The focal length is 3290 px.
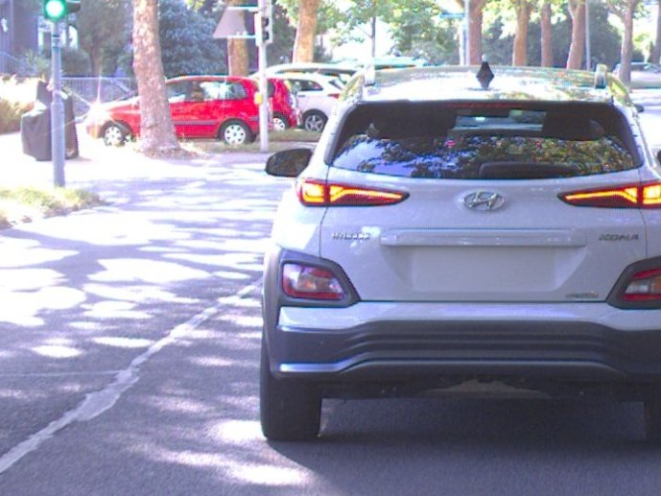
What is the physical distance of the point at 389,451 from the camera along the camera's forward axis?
44.2ft

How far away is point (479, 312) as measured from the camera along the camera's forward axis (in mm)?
12784

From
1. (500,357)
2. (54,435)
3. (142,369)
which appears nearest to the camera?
(500,357)

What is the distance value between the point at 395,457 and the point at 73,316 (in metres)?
7.89

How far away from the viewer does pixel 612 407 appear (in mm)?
13283

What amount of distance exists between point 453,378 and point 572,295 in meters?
0.56

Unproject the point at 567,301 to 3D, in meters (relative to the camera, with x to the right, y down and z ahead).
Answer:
(0.92, 0.21, 12.76)

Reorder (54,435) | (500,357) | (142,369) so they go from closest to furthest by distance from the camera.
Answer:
(500,357) → (54,435) → (142,369)

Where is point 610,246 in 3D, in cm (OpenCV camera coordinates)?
(109, 0, 1278)

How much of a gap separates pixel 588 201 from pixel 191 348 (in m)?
5.94

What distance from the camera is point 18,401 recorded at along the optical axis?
1569 centimetres

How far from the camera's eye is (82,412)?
49.8 ft

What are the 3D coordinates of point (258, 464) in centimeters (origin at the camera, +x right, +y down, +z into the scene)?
(-28, 85, 1309)

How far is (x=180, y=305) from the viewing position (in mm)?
21938

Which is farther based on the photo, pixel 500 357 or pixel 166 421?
pixel 166 421

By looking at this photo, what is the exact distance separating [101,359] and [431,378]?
17.6 ft

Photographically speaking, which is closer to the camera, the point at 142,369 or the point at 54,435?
the point at 54,435

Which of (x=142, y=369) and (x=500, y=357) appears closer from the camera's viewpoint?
(x=500, y=357)

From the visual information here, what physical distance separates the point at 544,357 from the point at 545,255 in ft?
1.29

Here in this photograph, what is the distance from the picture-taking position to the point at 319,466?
12.9m

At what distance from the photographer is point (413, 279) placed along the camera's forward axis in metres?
12.8

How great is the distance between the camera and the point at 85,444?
1375 centimetres

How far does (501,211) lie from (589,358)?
66 centimetres
